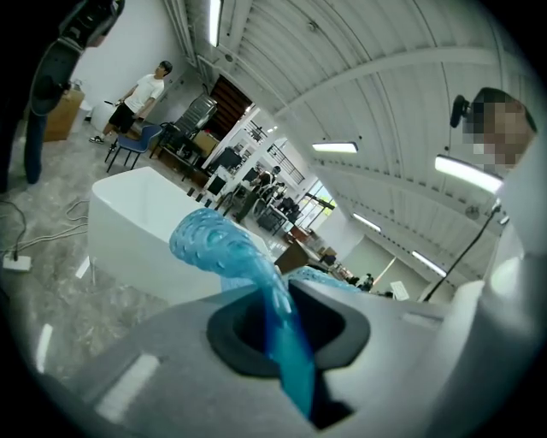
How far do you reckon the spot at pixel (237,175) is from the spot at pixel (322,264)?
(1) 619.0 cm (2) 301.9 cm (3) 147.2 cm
2

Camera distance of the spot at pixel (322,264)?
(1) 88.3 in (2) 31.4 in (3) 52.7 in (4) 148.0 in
1

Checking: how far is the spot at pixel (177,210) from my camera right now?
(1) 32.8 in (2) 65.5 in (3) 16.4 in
1

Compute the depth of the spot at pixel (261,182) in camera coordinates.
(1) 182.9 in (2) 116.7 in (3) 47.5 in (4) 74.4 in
2

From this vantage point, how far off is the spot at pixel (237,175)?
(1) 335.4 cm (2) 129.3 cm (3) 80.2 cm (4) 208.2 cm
1

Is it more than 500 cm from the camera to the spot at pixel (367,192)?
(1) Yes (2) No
2

